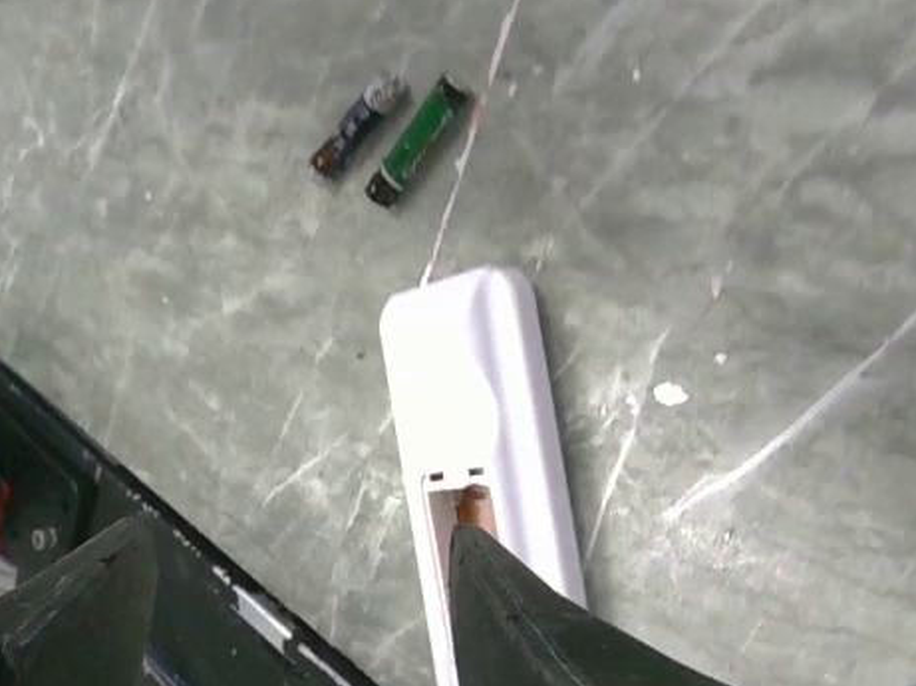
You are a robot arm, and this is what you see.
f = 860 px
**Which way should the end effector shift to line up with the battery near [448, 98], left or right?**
right

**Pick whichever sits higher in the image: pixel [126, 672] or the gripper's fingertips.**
the gripper's fingertips

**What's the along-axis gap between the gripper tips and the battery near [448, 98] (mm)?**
153 mm

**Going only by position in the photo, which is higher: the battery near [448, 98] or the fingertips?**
the battery near [448, 98]

